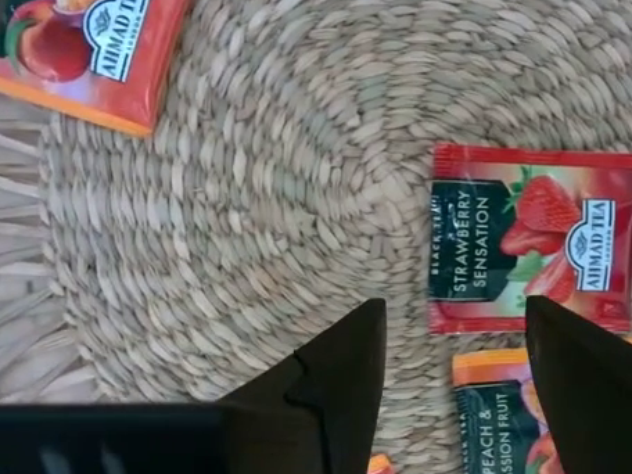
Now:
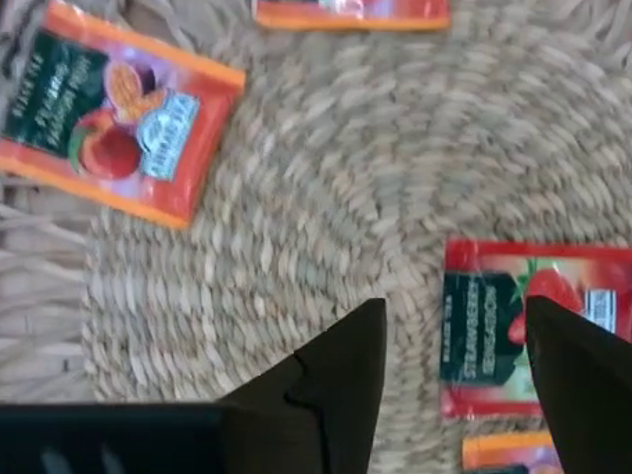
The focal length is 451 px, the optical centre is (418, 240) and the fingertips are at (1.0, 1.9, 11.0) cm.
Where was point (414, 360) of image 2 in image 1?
[402, 275]
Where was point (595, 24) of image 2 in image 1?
out of view
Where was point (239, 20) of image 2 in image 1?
out of view
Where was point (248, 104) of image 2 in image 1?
out of view
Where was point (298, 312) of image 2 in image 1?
[276, 227]
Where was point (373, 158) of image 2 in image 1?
[353, 58]
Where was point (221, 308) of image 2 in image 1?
[193, 223]
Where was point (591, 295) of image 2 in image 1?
[589, 206]
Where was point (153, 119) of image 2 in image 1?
[99, 9]
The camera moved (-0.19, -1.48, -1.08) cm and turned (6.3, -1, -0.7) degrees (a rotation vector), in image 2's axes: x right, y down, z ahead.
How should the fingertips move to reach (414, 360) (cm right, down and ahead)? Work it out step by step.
In image 1: (402, 275)
Lens distortion: small
Without the rotation = (402, 275) rotated by (-6.3, 1, 0.7) degrees = (409, 325)
Shift in y = 325 - 360 = -35 px
Pixels from centre = 325 - 240 = 85 px
Depth = (focal length * move down - pixels from centre * move ahead) / shift = (451 * (-1.48) - 85 * (-1.08)) / (-35) = (-667.48 - (-91.8)) / (-35) = -575.68 / (-35) = 16.4 cm
Right of the camera = (x - centre x) * depth / focal length = (414 - 418) * 16.4 / 451 = -0.1 cm
Down from the camera = (y - centre y) * depth / focal length = (360 - 240) * 16.4 / 451 = 4.4 cm
Offset = (right, down, depth) - fingertips = (-0.1, 4.4, 16.4) - (1.0, 1.9, 11.0) = (-1.1, 2.5, 5.4) cm
Between the fingers? no
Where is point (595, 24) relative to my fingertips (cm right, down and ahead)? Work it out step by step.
In image 1: out of view, so can't triangulate
Depth ≈ 18.1 cm
Right of the camera ≈ 7.2 cm
Down from the camera ≈ -8.8 cm
Offset = (right, down, depth) - fingertips = (7.2, -8.8, 18.1) - (1.0, 1.9, 11.0) = (6.2, -10.7, 7.1) cm
Between the fingers? no
